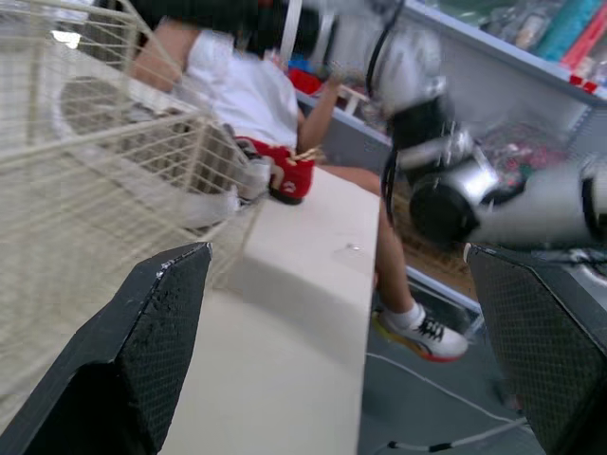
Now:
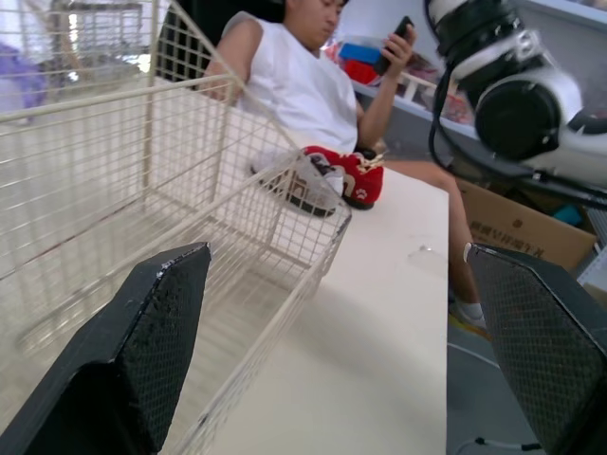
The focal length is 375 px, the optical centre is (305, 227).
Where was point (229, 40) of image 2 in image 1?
[167, 27]
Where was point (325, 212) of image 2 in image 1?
[250, 202]
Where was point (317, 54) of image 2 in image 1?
[260, 56]
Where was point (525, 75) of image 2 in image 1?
moved
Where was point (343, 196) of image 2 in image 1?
[270, 188]
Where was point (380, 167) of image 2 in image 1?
[311, 161]
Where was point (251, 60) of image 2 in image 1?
[189, 50]
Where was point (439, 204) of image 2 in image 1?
[370, 207]
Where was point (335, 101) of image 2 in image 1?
[275, 105]
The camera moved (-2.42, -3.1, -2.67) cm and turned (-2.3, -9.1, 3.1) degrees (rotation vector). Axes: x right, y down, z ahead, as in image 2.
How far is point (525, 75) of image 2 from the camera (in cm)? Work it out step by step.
In image 1: it moved, so can't triangulate
Estimated depth ≈ 26.8 cm
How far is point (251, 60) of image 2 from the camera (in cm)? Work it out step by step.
In image 1: (189, 50)
Lens distortion: small
With the camera's turn undone = (189, 50) rotated by (2.3, 9.1, -3.1) degrees = (241, 43)
Shift in y = 43 - 60 = -17 px
Pixels from centre = 43 - 227 = -184 px
Depth = (focal length * move down - pixels from centre * move ahead) / shift = (375 * (-3.1) - (-184) * (-2.67)) / (-17) = (-1162.5 - 491.28) / (-17) = -1653.78 / (-17) = 97.3 cm
